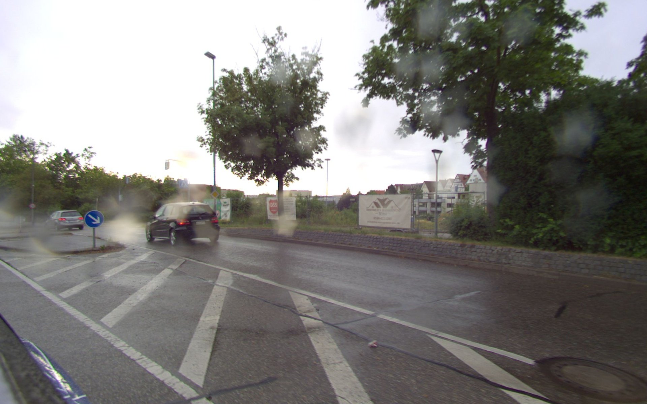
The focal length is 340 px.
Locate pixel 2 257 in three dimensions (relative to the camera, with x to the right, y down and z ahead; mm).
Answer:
(-10417, 1806, 11086)

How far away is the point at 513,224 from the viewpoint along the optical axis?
8.15 metres

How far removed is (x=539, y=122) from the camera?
24.0 feet

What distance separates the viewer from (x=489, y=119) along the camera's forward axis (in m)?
10.1

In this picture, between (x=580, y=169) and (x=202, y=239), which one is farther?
(x=202, y=239)

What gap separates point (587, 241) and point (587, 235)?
0.11 metres

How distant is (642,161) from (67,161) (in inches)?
2374

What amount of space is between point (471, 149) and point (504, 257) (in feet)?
15.0

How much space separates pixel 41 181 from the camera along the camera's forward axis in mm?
47284

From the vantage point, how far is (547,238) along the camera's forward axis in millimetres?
7366

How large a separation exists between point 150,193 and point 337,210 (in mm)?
36510

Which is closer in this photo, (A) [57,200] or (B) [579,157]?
(B) [579,157]

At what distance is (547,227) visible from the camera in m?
7.38

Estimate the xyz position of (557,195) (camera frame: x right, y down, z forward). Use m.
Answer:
(5.26, -0.12, 7.39)

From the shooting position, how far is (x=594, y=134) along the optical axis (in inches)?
251

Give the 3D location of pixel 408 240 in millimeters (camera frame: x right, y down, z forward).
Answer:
(2473, 1072, 9263)

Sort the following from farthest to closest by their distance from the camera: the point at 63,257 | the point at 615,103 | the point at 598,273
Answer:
the point at 63,257 > the point at 615,103 > the point at 598,273

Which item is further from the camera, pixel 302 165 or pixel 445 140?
pixel 302 165

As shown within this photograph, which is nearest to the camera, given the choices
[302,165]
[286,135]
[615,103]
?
[615,103]

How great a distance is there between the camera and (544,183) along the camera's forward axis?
737cm

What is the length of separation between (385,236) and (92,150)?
54.9 m

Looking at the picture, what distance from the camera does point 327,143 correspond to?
15609mm

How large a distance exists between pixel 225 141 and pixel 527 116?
10887 millimetres
